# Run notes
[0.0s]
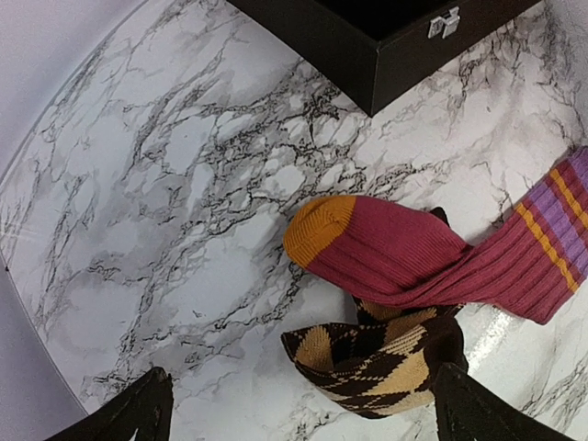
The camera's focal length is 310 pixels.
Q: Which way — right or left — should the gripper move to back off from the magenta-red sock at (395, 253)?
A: left
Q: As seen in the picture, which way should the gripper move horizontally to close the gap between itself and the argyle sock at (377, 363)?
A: right
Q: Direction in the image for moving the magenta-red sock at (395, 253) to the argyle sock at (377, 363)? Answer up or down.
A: down
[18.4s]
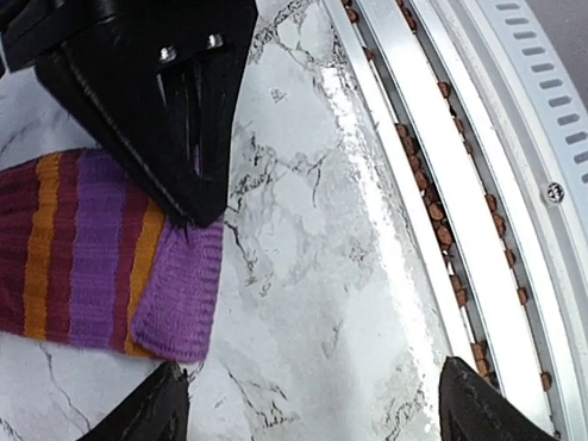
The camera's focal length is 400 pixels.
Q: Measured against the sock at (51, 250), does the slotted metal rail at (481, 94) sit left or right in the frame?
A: right
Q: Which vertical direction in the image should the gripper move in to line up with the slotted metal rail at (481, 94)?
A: up
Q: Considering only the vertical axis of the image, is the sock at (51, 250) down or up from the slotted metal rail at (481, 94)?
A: down
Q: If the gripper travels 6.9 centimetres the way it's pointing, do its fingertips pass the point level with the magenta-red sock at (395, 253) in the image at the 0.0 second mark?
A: nope
